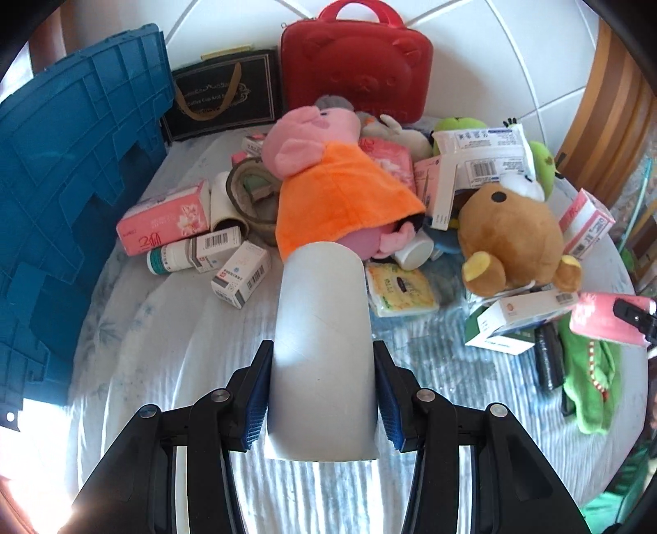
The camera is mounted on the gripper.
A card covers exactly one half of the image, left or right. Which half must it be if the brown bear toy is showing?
left
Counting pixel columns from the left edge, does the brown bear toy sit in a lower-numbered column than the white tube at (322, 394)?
no
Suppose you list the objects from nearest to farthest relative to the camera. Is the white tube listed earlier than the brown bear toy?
yes
